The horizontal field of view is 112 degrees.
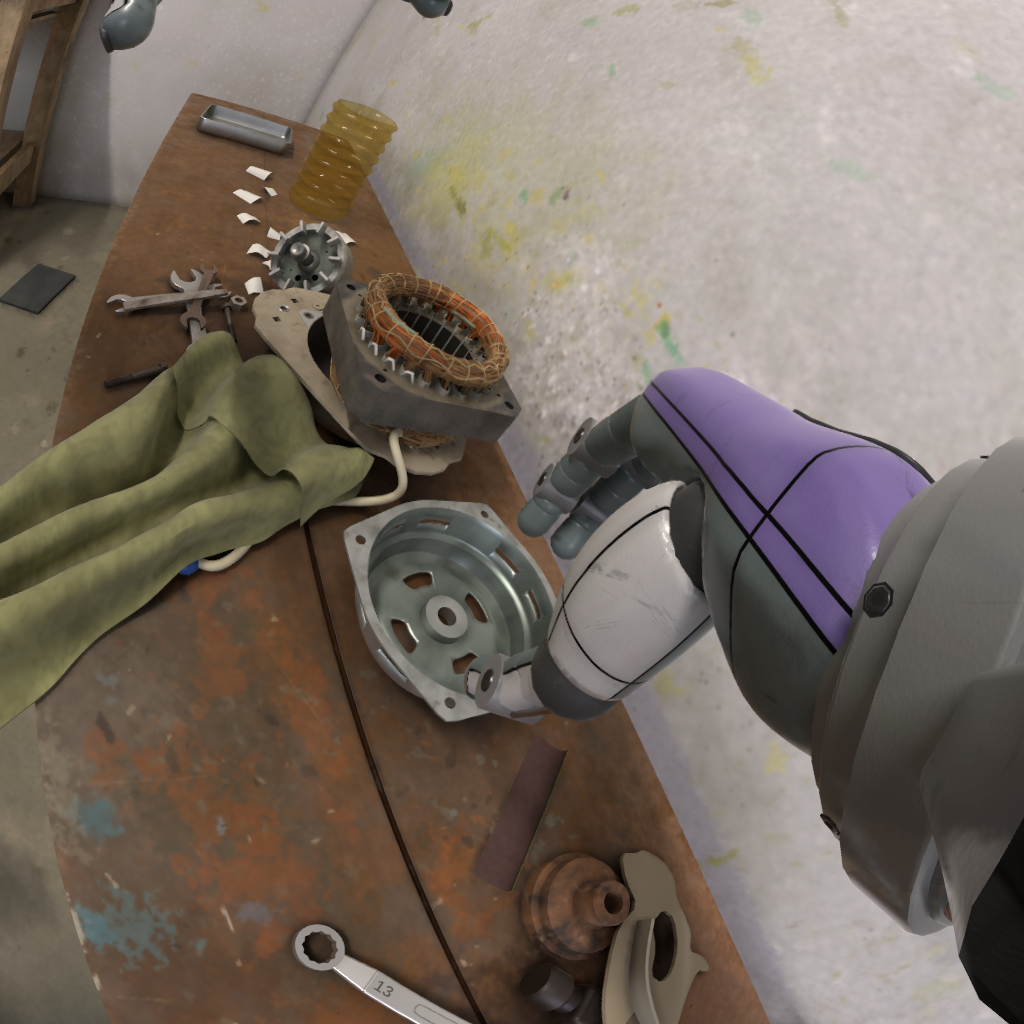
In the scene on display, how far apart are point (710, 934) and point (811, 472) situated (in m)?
0.354

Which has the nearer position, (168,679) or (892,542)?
(892,542)

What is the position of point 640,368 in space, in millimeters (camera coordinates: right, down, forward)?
(100, -112, 391)

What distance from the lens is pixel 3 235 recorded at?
0.847m

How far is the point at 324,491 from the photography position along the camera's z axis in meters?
0.277

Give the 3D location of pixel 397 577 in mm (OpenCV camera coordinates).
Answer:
(-66, 38, 296)

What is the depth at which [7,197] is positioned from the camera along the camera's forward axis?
906 millimetres

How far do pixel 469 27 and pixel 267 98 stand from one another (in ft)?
3.421

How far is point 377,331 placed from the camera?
0.274 metres

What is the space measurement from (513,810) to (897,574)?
256 millimetres

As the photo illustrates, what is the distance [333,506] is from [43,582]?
6.98 inches

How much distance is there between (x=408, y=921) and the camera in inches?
7.08

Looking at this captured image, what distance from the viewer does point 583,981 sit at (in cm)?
19.5

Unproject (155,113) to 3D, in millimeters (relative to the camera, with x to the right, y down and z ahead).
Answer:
(-1121, -1253, 1033)

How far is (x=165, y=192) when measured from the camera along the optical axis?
1.281 ft

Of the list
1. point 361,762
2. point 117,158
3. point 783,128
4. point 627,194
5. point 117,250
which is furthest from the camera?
point 117,158

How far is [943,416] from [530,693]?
0.929 feet

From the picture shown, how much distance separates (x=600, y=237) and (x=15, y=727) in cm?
97.2

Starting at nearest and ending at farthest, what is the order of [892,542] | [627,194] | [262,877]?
1. [892,542]
2. [262,877]
3. [627,194]

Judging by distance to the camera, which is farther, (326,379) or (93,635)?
(326,379)

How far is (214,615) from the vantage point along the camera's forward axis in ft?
0.719

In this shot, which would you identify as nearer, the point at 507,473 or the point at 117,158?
the point at 507,473

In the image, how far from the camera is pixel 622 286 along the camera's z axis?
0.404 meters
